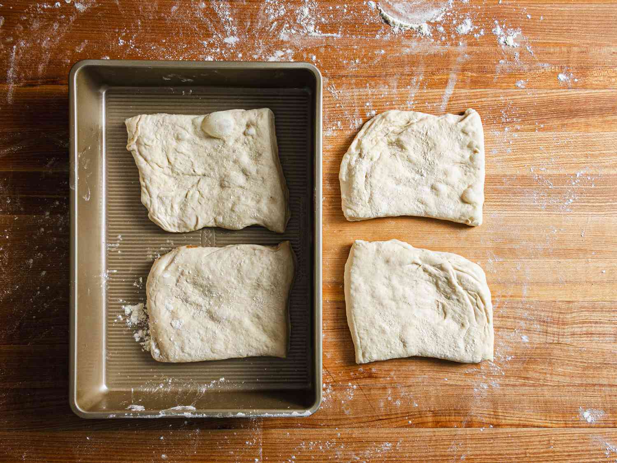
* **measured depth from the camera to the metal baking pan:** 19.2 inches
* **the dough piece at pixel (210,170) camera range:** 18.9 inches
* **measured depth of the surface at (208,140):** 18.8 inches
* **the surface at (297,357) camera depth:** 19.2 inches
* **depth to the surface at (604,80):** 19.6 inches
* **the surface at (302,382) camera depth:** 19.1 inches
